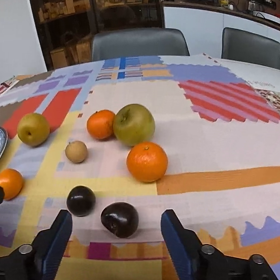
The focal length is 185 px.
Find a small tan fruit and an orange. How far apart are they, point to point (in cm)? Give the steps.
Small tan fruit: at (76, 151), depth ≈ 20.5 cm
Orange: at (101, 124), depth ≈ 22.2 cm
Offset in the image plane ≈ 4.4 cm
Depth offset = 22.2 − 20.5 = 1.7 cm
Straight-line distance = √(offset in the image plane² + depth offset²) = √(4.4² + 1.7²) = 4.7 cm
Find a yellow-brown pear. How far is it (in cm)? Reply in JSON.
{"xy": [33, 129], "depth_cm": 23.1}
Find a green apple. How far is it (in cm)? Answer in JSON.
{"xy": [134, 124], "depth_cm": 19.6}
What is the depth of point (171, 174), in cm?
18.8
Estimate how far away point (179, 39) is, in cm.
56.9
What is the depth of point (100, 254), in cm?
13.9
